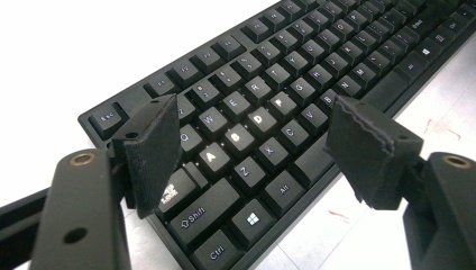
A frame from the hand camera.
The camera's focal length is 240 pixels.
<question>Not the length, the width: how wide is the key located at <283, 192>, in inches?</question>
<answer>0.8 in</answer>
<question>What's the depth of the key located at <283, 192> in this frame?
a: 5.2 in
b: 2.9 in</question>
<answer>a</answer>
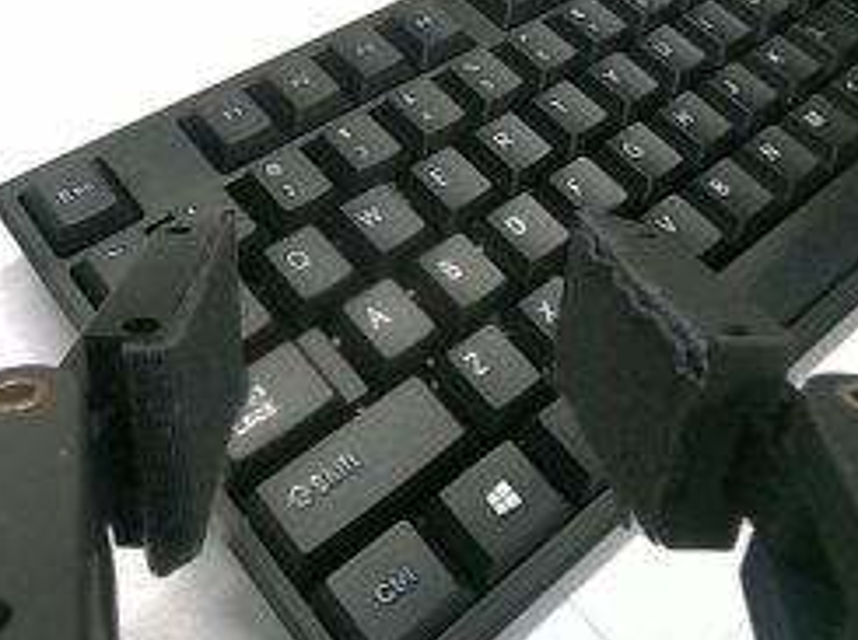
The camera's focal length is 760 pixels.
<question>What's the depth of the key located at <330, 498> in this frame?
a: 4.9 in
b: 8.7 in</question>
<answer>a</answer>
